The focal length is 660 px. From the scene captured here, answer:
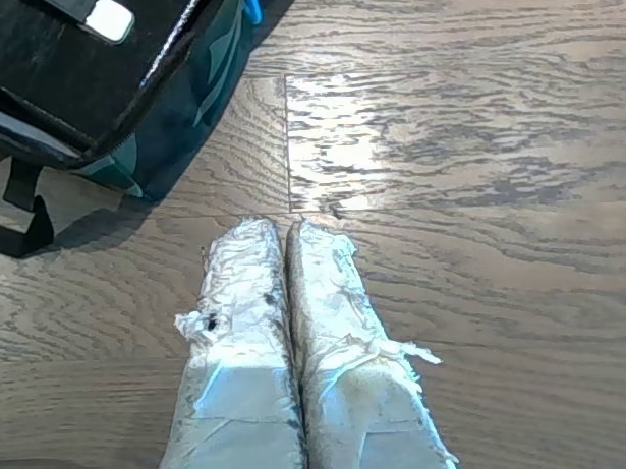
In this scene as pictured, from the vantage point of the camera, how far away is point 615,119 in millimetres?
647

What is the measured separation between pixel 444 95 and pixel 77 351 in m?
0.413

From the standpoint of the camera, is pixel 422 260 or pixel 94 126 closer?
pixel 94 126

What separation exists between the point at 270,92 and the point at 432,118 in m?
0.151

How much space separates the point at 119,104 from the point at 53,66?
5.7cm

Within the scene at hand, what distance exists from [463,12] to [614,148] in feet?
0.602

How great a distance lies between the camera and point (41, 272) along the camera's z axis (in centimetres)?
59.2

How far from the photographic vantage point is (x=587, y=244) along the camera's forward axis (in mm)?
630

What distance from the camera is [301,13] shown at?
0.640 m

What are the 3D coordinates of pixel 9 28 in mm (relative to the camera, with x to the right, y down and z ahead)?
(-223, -151, 471)

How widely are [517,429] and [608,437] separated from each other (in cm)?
7.9

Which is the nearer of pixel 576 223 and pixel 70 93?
pixel 70 93

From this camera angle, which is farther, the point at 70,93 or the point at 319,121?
the point at 319,121

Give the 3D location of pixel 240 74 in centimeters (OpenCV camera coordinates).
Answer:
(-7.1, -14.9, 62.9)

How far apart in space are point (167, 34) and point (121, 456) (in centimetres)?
36.8

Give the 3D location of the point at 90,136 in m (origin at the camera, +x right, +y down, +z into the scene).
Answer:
(-0.163, -0.071, 0.470)

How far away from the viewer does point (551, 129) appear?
641mm

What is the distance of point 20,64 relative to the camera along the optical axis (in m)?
0.470

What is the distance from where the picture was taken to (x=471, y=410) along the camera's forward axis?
0.604 m

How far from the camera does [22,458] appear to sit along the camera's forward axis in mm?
570

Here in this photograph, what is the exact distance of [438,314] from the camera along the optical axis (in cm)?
61.2
